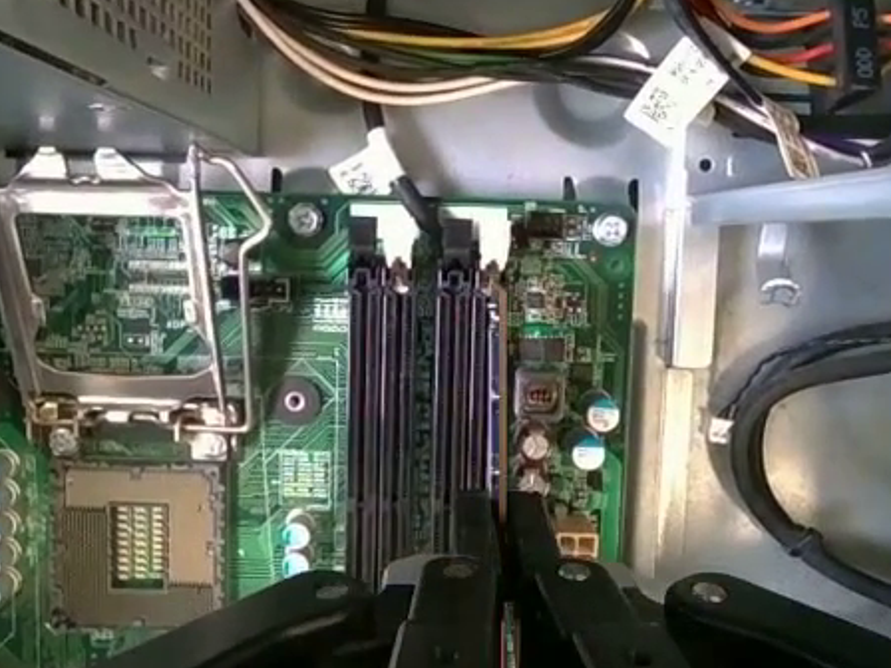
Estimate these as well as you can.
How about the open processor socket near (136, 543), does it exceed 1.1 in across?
Yep.
